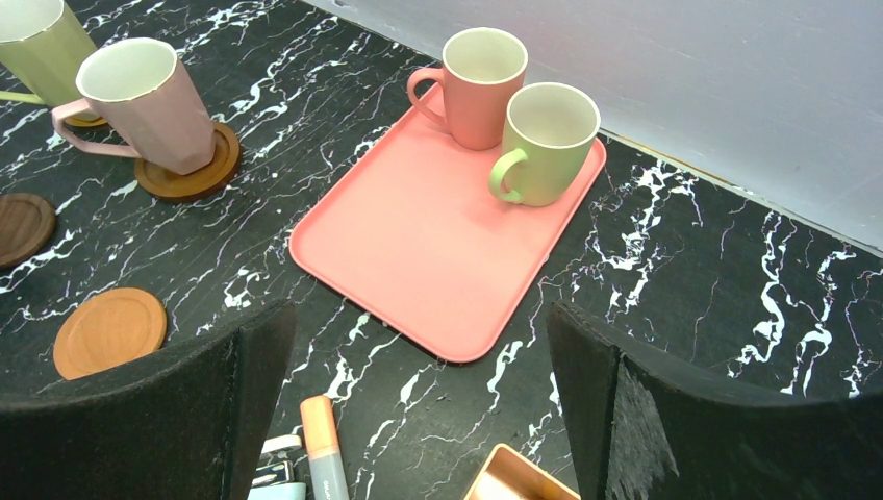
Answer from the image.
By my estimate, the pink cup near 115,72 is 16.0 inches from the camera.
Measured against the claw, the pink cup near 115,72 lies left.
Moving straight along its axis, the tool tip reaches the level of the pink tray near 430,250 after 8.0 inches.
